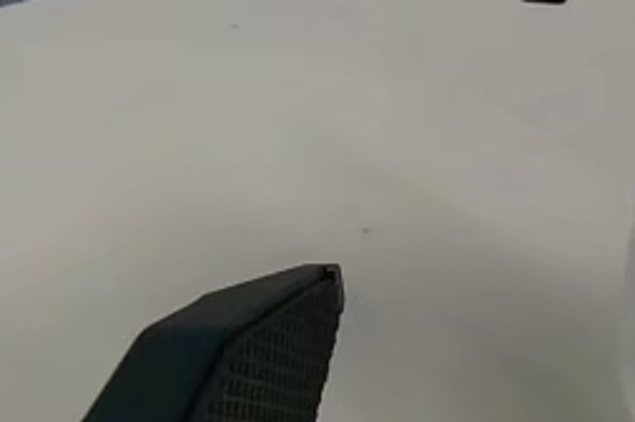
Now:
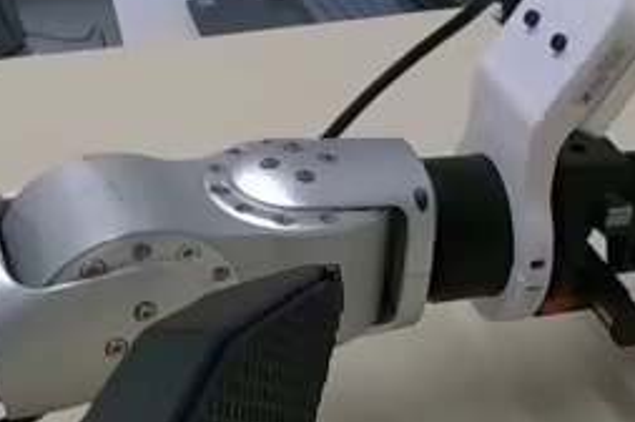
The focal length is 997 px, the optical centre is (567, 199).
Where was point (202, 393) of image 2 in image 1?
on the gripper
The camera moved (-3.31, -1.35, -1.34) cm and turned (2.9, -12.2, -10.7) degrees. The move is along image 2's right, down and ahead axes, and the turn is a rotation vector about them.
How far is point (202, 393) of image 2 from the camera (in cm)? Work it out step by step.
Same point in image 1: it moves with the camera, so can't triangulate
Estimated depth ≈ 7.1 cm
